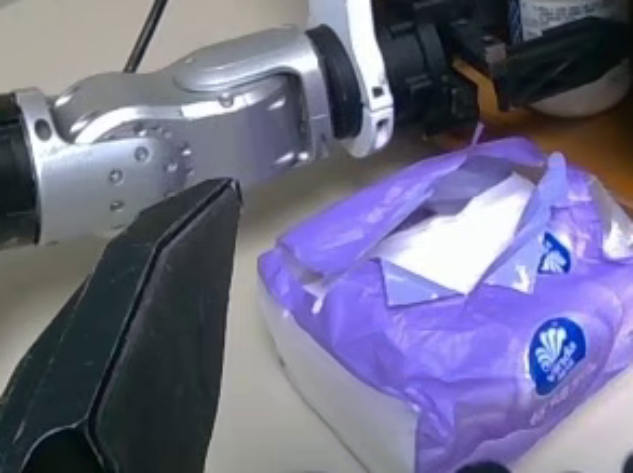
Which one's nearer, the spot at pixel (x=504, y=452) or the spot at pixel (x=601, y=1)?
The spot at pixel (x=504, y=452).
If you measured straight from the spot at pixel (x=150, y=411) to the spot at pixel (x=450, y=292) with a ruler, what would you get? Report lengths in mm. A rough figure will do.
170 mm.
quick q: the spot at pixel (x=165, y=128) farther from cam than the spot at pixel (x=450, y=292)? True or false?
True.
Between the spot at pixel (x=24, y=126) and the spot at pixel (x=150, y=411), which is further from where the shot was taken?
The spot at pixel (x=24, y=126).
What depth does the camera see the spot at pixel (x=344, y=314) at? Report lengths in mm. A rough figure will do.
251 mm.
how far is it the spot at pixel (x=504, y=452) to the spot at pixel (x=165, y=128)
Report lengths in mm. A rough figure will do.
146 mm.
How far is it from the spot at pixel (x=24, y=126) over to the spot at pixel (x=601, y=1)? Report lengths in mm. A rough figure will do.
223 mm.
